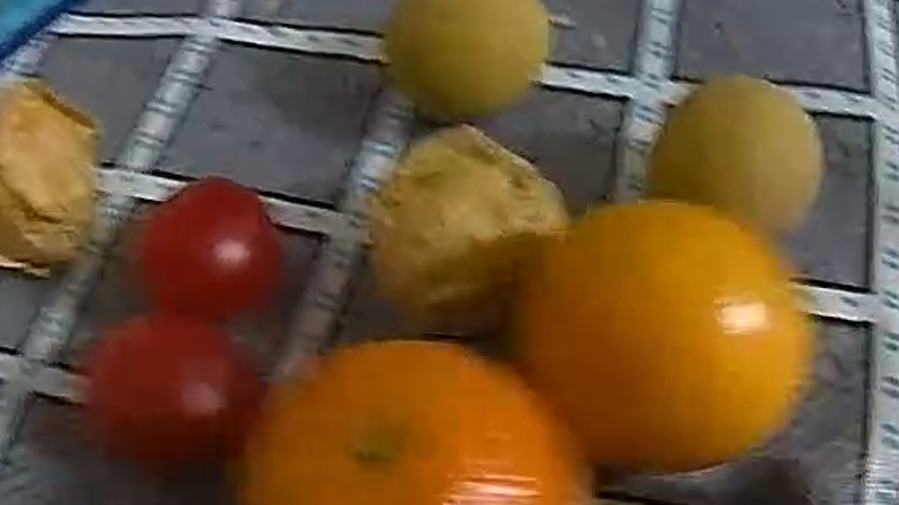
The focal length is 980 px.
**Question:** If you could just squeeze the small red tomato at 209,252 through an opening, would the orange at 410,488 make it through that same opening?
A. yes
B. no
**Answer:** B.

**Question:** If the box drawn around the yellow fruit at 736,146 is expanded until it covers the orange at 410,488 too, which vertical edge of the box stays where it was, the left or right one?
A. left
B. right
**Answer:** B.

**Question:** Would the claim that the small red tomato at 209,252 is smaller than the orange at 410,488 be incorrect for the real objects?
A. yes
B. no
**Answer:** B.

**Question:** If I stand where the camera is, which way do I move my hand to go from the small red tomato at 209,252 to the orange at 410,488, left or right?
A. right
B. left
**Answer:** A.

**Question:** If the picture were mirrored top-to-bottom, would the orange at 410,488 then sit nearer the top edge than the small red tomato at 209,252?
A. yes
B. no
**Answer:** A.

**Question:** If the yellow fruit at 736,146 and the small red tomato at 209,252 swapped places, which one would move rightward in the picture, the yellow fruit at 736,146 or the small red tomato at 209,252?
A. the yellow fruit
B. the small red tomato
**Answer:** B.

